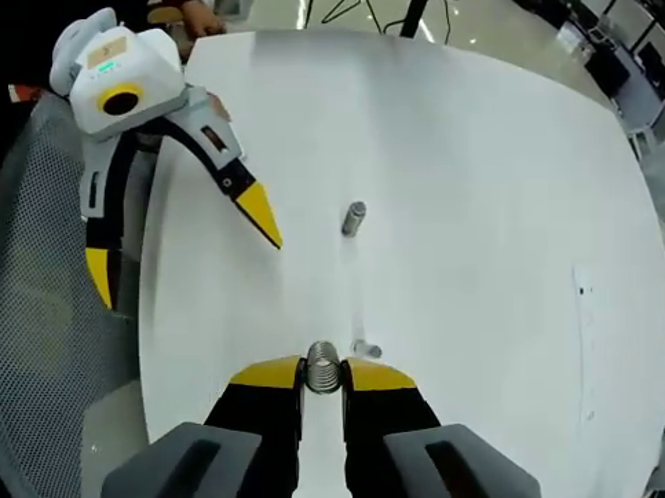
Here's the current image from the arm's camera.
distance from camera to the point at 405,91:
37.4 cm
the point at 460,44 vs the point at 424,281 depth delta:
143.6 cm
camera range to the point at 512,329:
29.2 cm
the point at 230,212 camera depth:
29.1 cm
camera-to-point at 325,249 distance:
29.2 cm
camera range to the point at 475,231:
32.0 cm
